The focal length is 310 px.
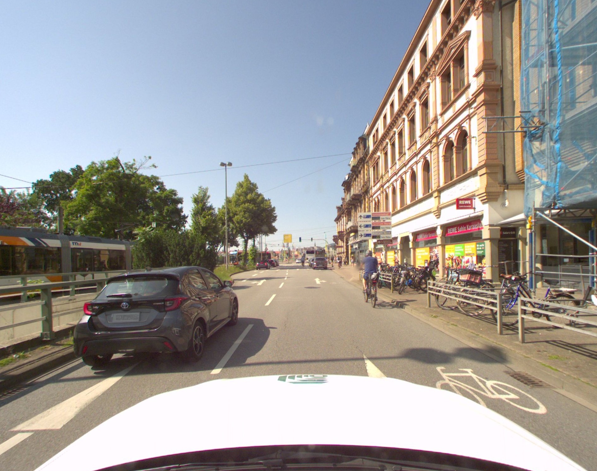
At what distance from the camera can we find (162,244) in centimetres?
1620

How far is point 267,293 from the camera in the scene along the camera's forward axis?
12.7m

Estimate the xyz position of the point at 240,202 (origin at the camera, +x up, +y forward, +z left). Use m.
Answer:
(4.38, 42.72, 7.99)

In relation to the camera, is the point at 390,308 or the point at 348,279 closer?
the point at 390,308

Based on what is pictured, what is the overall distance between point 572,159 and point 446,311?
4420mm

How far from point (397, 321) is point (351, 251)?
42.4 meters

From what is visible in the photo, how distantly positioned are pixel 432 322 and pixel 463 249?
10.4 meters

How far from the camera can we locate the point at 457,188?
1600 centimetres

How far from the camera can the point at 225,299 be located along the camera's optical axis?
256 inches

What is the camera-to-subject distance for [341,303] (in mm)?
9878

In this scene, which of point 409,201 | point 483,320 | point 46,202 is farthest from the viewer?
point 46,202

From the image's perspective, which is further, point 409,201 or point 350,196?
point 350,196

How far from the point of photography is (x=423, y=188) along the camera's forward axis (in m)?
20.4

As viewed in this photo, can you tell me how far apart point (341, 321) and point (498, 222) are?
33.0ft

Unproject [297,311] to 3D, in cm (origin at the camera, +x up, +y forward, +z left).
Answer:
(-208, 825, 5)

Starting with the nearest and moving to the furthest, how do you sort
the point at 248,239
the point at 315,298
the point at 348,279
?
the point at 315,298, the point at 348,279, the point at 248,239

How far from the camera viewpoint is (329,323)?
22.6 ft

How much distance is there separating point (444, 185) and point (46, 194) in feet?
245

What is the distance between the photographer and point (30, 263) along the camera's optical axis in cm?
1552

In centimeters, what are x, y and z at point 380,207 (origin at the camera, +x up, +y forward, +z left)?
(271, 3084, -821)

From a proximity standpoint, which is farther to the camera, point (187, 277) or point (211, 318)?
point (211, 318)

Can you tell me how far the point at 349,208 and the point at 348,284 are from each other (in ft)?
117

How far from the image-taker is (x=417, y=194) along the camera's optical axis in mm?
22263
